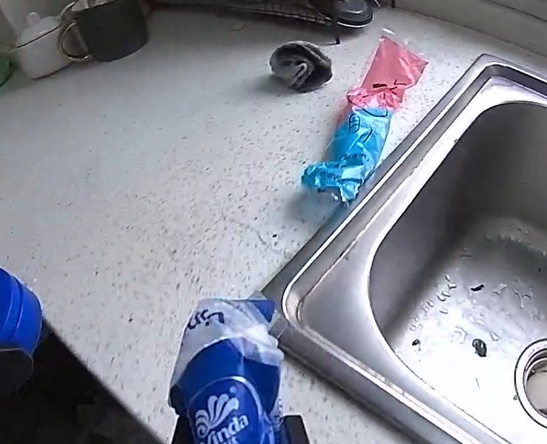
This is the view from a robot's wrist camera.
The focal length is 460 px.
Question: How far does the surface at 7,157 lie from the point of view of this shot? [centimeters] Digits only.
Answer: 43.8

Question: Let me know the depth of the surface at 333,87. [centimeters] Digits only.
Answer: 41.7

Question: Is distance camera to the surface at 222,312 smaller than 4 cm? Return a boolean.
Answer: False

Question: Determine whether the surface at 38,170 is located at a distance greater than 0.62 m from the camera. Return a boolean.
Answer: False

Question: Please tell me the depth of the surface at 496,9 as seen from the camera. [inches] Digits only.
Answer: 18.2

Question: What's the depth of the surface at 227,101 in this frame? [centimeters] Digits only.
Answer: 42.0

